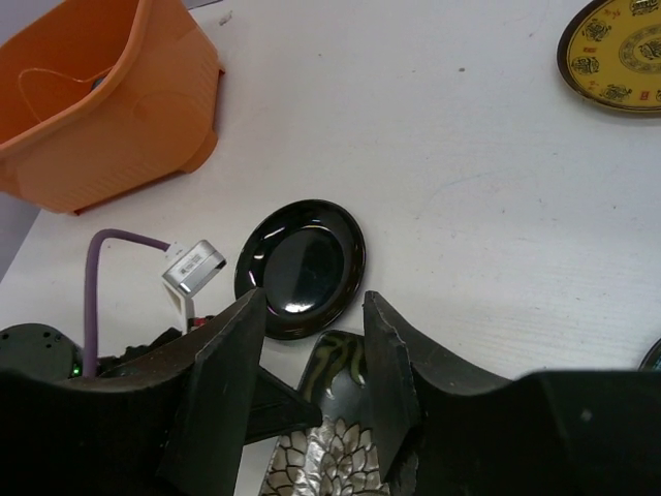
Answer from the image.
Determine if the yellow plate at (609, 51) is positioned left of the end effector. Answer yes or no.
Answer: No
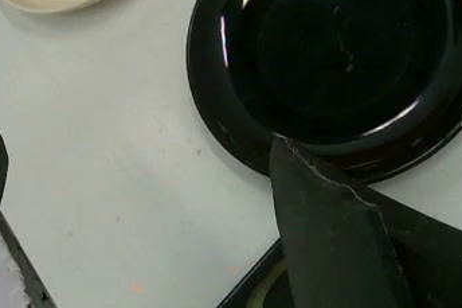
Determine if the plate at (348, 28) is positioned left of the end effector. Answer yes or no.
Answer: No
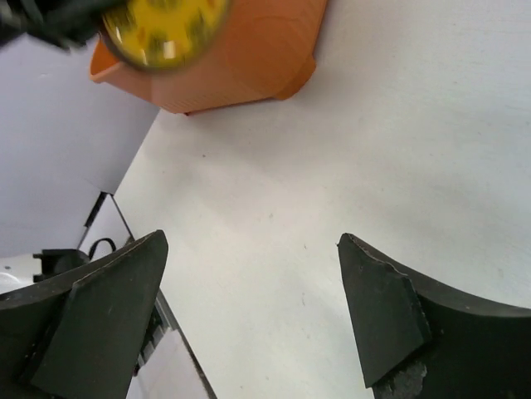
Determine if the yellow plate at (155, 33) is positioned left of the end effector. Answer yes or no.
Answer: Yes
